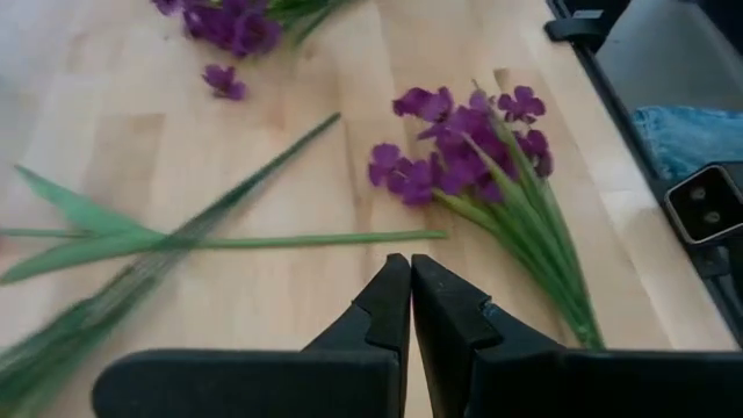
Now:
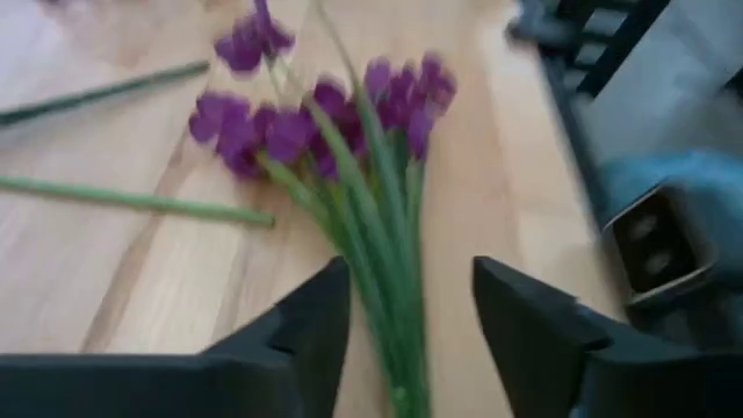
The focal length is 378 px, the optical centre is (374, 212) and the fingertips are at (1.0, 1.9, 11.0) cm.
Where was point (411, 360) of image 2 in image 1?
[586, 309]
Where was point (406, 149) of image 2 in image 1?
[541, 169]
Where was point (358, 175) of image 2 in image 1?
[523, 197]
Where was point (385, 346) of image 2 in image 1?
[567, 303]
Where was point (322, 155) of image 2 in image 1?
[485, 185]
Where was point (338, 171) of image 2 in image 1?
[503, 195]
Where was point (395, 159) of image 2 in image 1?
[538, 179]
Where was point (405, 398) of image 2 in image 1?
[589, 331]
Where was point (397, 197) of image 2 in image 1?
[548, 208]
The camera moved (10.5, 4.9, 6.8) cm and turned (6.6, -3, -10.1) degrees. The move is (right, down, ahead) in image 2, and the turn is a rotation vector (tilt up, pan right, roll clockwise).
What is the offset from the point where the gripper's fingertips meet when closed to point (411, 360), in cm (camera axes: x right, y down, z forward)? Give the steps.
Match in image 1: (586, 309)
Lens distortion: small
Corrected for the turn = (586, 309) rotated by (-6.6, 3, 10.1) degrees = (597, 402)
Parallax in x = 597 − 411 = 186 px
Pixels from centre = 597 − 374 = 223 px
Depth = (focal length × move right − pixels from centre × move ahead) ÷ parallax = (378 × 10.5 − 223 × 6.8) ÷ 186 = (3969 − 1516.4) ÷ 186 = 2452.6 ÷ 186 = 13.2 cm
Right of the camera = (x − centre x) × depth ÷ focal length = (411 − 374) × 13.2 ÷ 378 = 1.3 cm
Down from the camera = (y − centre y) × depth ÷ focal length = (360 − 212) × 13.2 ÷ 378 = 5.2 cm
Offset = (right, down, depth) − fingertips = (1.3, 5.2, 13.2) − (1.0, 1.9, 11.0) = (0.3, 3.3, 2.2) cm
Between the fingers? no
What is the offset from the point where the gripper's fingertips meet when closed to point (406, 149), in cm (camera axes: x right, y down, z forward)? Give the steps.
Match in image 1: (541, 169)
Lens distortion: small
Corrected for the turn = (541, 169) rotated by (-6.6, 3, 10.1) degrees = (566, 244)
Parallax in x = 566 − 406 = 160 px
Pixels from centre = 566 − 374 = 192 px
Depth = (focal length × move right − pixels from centre × move ahead) ÷ parallax = (378 × 10.5 − 192 × 6.8) ÷ 160 = (3969 − 1305.6) ÷ 160 = 2663.4 ÷ 160 = 16.6 cm
Right of the camera = (x − centre x) × depth ÷ focal length = (406 − 374) × 16.6 ÷ 378 = 1.4 cm
Down from the camera = (y − centre y) × depth ÷ focal length = (149 − 212) × 16.6 ÷ 378 = -2.8 cm
Offset = (right, down, depth) − fingertips = (1.4, -2.8, 16.6) − (1.0, 1.9, 11.0) = (0.4, -4.7, 5.6) cm
Between the fingers? no
